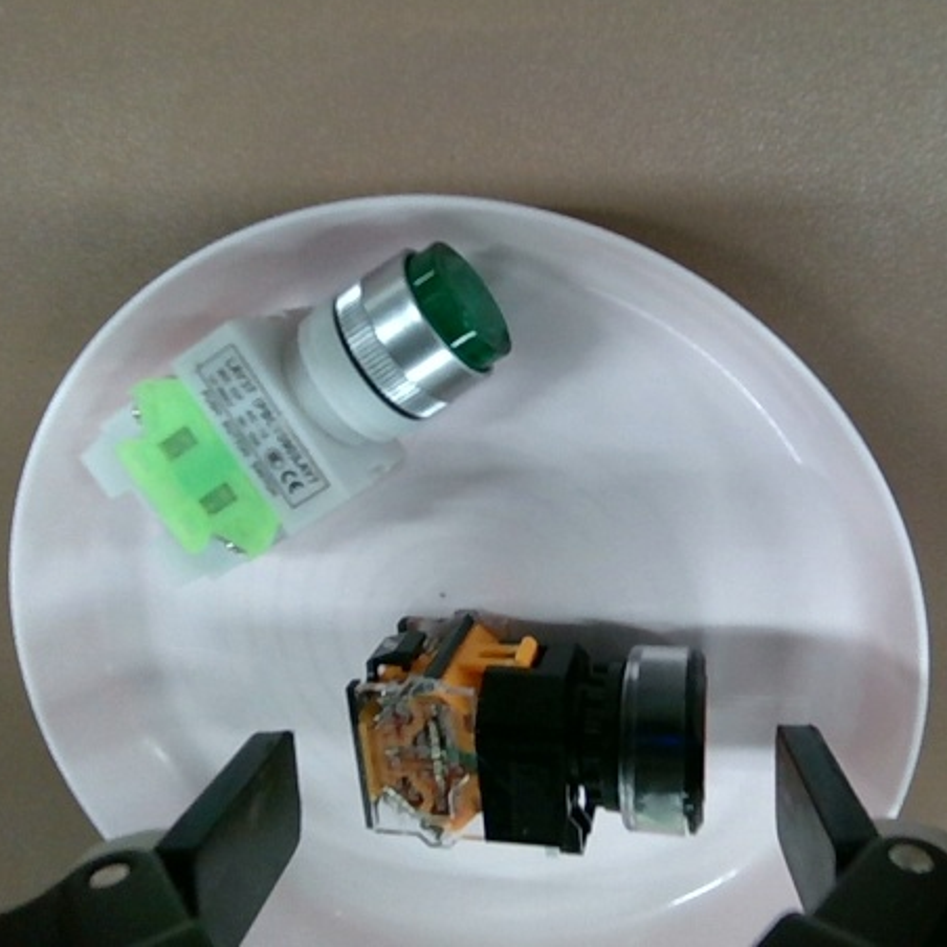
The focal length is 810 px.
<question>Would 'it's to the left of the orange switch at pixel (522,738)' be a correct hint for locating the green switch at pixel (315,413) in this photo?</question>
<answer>yes</answer>
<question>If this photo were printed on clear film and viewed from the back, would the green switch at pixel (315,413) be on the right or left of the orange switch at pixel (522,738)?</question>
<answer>right</answer>
